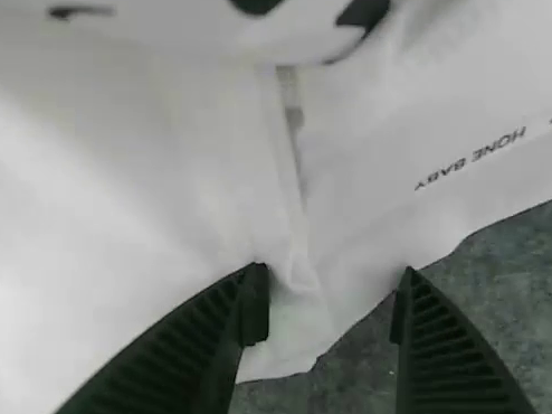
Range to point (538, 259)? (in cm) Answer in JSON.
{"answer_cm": 11.7}
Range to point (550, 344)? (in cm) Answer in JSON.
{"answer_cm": 12.2}
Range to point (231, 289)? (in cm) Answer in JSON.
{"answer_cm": 11.7}
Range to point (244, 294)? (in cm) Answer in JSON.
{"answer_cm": 11.6}
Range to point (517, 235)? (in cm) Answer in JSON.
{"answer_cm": 11.6}
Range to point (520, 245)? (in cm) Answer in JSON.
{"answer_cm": 11.6}
